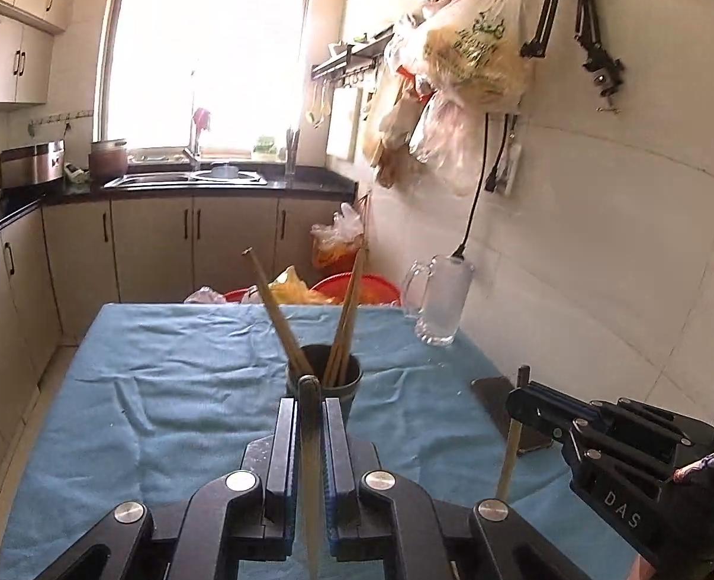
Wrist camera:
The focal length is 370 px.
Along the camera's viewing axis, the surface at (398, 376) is 55.9cm out.
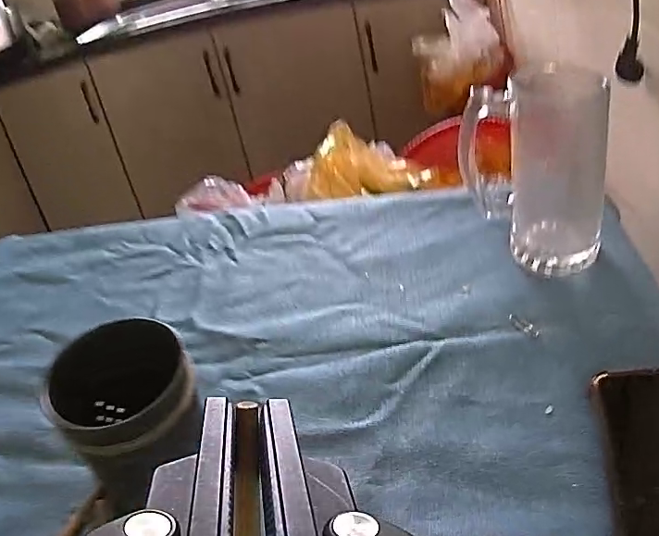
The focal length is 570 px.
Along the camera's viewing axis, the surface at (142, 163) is 158.9cm out.
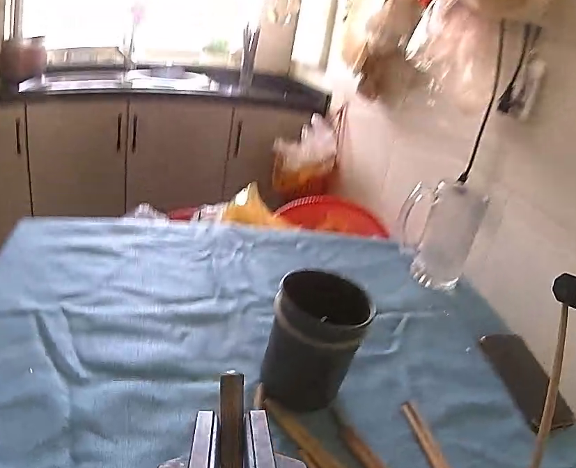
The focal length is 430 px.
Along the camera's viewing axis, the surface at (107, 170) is 145.1cm out.
